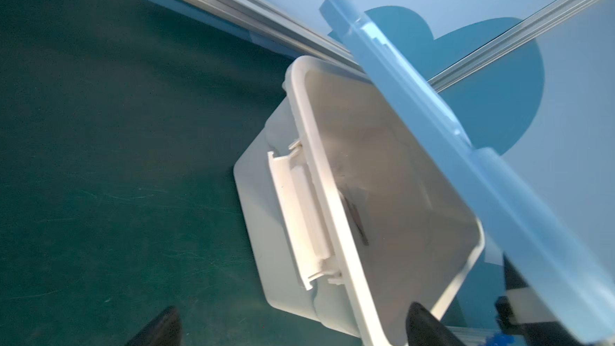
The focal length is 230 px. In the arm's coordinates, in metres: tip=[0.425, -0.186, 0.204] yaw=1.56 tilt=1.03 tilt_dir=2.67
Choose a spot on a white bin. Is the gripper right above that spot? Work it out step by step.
White bin: at (366, 235)
Where the gripper would land: (176, 300)
Gap right in the image ≈ 0.307 m
Gap up in the image ≈ 0.090 m
Image right, in the arm's axes = (cos(yaw), sin(yaw)) = (cos(1.56), sin(1.56)) = (0.011, 1.000)
Image up, in the arm's axes = (-sin(yaw), cos(yaw)) = (-1.000, 0.011)
Move = gap right × image right + gap up × image up = 0.307 × (0.011, 1.000) + 0.090 × (-1.000, 0.011) = (-0.087, 0.308) m
New position = tip + move = (0.425, -0.186) + (-0.087, 0.308) = (0.338, 0.122) m
Distance to move = √((-0.087)² + 0.308²) = 0.320 m
Lined up (within 0.02 m)? 0.320 ≥ 0.02, so no
